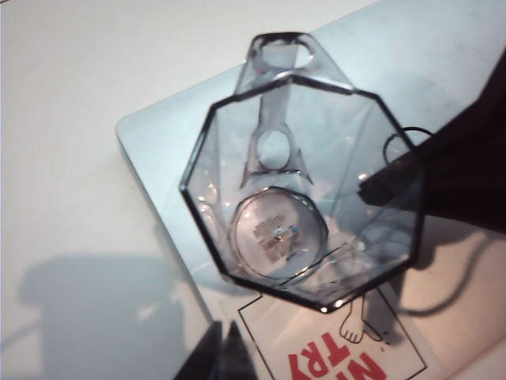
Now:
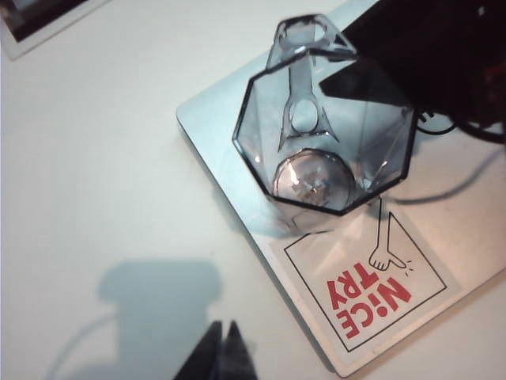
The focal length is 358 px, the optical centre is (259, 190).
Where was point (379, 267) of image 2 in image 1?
[350, 339]
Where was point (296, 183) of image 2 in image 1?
[259, 227]
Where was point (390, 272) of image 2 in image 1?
[364, 346]
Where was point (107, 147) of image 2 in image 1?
[24, 161]
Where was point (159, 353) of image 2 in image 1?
out of view
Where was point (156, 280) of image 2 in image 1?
[67, 340]
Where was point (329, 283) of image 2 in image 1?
[290, 356]
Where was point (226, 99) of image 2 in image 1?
[181, 117]
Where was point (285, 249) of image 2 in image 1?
[240, 311]
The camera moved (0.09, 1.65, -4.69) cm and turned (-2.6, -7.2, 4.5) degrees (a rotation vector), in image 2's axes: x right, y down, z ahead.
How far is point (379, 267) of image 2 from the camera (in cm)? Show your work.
Match in image 1: (350, 339)
Lens distortion: small
With the camera's turn undone = (350, 339) rotated by (2.6, 7.2, -4.5) degrees = (409, 317)
Shift in y = 317 − 267 = 50 px
Pixels from centre = 317 − 190 = 127 px
Depth = (focal length × move down − pixels from centre × move ahead) ÷ shift = (358 × 1.65 − 127 × (-4.69)) ÷ 50 = (590.7 − (-595.63)) ÷ 50 = 1186.33 ÷ 50 = 23.7 cm
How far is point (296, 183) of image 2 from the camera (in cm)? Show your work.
Match in image 1: (259, 227)
Lens distortion: small
With the camera's turn undone = (259, 227) rotated by (2.6, 7.2, -4.5) degrees = (306, 209)
Shift in y = 209 − 183 = 26 px
Pixels from centre = 209 − 190 = 19 px
Depth = (focal length × move down − pixels from centre × move ahead) ÷ shift = (358 × 1.65 − 19 × (-4.69)) ÷ 26 = (590.7 − (-89.11)) ÷ 26 = 679.81 ÷ 26 = 26.1 cm
